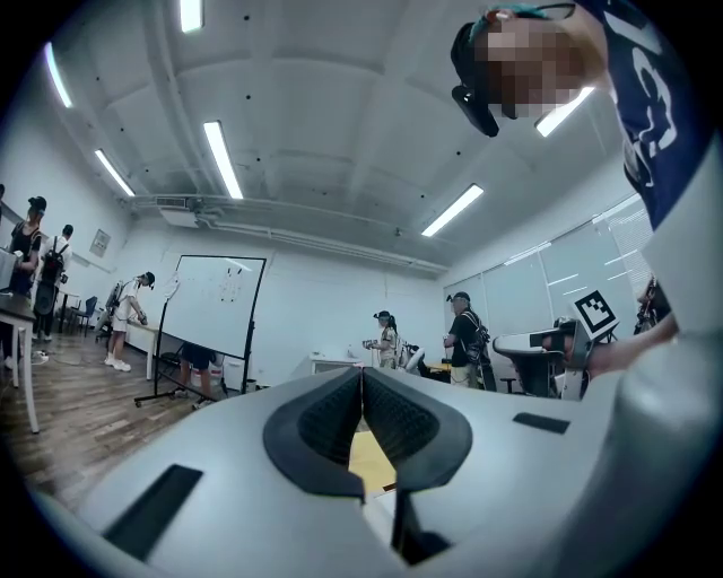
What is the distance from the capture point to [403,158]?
2452 millimetres

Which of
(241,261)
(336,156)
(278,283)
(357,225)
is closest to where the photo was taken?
(241,261)

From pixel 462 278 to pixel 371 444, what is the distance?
12.158 ft

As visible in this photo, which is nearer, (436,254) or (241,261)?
(241,261)

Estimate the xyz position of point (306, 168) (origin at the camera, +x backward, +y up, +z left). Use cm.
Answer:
(-271.3, 217.8, 100.3)

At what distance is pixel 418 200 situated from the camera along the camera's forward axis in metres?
3.298

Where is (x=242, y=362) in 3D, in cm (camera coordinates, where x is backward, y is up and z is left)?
(-246.9, -133.7, 206.0)

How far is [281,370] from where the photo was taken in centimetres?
277.6

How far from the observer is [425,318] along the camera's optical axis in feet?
12.725

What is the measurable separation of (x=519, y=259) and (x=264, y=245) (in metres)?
4.865

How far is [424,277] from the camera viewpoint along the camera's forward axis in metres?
4.263

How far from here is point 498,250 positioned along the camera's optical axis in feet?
8.717

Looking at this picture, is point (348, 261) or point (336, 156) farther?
point (348, 261)

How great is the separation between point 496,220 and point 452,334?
264.1cm

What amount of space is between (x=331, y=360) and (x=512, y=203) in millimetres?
4322

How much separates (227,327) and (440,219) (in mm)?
3061

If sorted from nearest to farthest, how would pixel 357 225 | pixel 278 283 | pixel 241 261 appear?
pixel 241 261, pixel 278 283, pixel 357 225

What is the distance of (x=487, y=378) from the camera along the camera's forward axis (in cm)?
147.2

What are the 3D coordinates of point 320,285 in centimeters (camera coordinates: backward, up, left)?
(-345.4, 2.5, 83.9)

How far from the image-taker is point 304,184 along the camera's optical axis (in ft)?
10.055

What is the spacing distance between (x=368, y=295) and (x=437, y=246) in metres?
2.442

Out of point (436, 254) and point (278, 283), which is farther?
point (436, 254)

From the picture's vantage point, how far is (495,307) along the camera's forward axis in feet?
8.334
